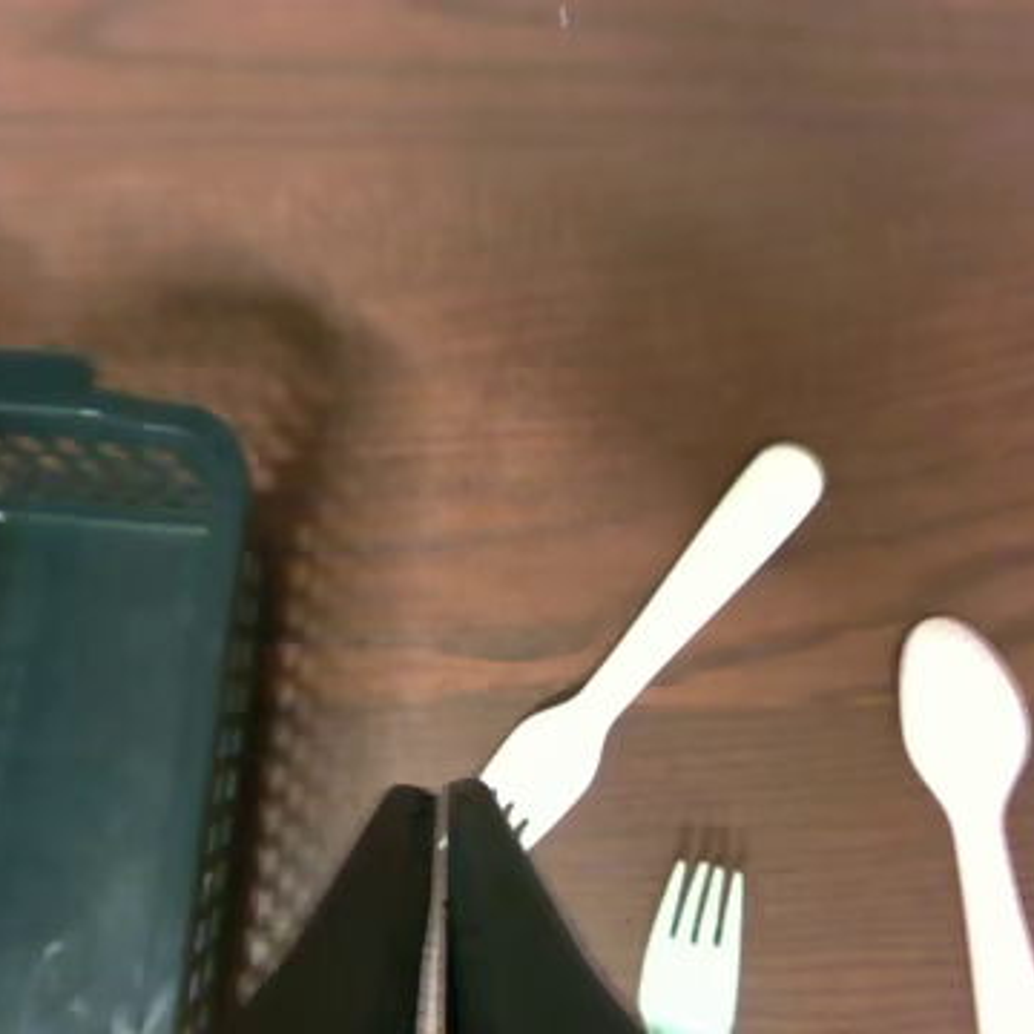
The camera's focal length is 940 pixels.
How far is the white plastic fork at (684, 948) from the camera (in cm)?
26.0
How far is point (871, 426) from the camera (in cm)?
29.1
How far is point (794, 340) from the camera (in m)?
0.299
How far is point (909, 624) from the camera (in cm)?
27.8
